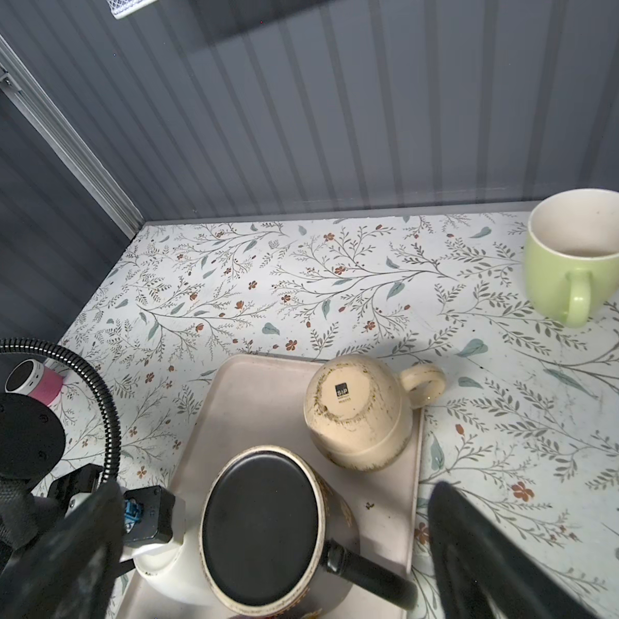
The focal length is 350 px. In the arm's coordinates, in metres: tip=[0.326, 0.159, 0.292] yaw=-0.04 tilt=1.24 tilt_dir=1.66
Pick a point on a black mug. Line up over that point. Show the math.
Black mug: at (278, 536)
Spot straight below the gripper: (386, 589)
Error right in the image ≈ -0.063 m
Error up in the image ≈ 0.025 m
Image right, in the arm's axes = (cos(yaw), sin(yaw)) = (cos(-0.04), sin(-0.04)) = (0.999, -0.040)
Image up, in the arm's axes = (-sin(yaw), cos(yaw)) = (0.040, 0.999)
Move = error right * image right + error up * image up = -0.063 * (0.999, -0.040) + 0.025 * (0.040, 0.999) = (-0.062, 0.027) m
Target = tip + move = (0.326, 0.159) + (-0.062, 0.027) = (0.264, 0.186) m
Length of the move = sqrt((-0.062)^2 + 0.027^2) = 0.068 m
Lined up already (within 0.02 m)? 0.068 >= 0.02, so no
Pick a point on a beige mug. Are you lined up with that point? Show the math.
Beige mug: at (361, 401)
Spot straight below the gripper: (386, 589)
Error right in the image ≈ 0.005 m (as if seen from straight overhead; perspective puts the point's pixel left of the landing spot)
Error up in the image ≈ 0.117 m
Image right, in the arm's axes = (cos(yaw), sin(yaw)) = (cos(-0.04), sin(-0.04)) = (0.999, -0.040)
Image up, in the arm's axes = (-sin(yaw), cos(yaw)) = (0.040, 0.999)
Move = error right * image right + error up * image up = 0.005 * (0.999, -0.040) + 0.117 * (0.040, 0.999) = (0.010, 0.117) m
Target = tip + move = (0.326, 0.159) + (0.010, 0.117) = (0.336, 0.276) m
Length of the move = sqrt(0.010^2 + 0.117^2) = 0.117 m
Lined up (within 0.02 m)? 0.117 >= 0.02, so no
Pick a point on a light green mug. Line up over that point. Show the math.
Light green mug: at (588, 226)
Spot straight below the gripper: (386, 589)
Error right in the image ≈ 0.243 m
Error up in the image ≈ 0.253 m
Image right, in the arm's axes = (cos(yaw), sin(yaw)) = (cos(-0.04), sin(-0.04)) = (0.999, -0.040)
Image up, in the arm's axes = (-sin(yaw), cos(yaw)) = (0.040, 0.999)
Move = error right * image right + error up * image up = 0.243 * (0.999, -0.040) + 0.253 * (0.040, 0.999) = (0.253, 0.243) m
Target = tip + move = (0.326, 0.159) + (0.253, 0.243) = (0.579, 0.402) m
Length of the move = sqrt(0.253^2 + 0.243^2) = 0.351 m
Lined up already (within 0.02 m)? 0.351 >= 0.02, so no
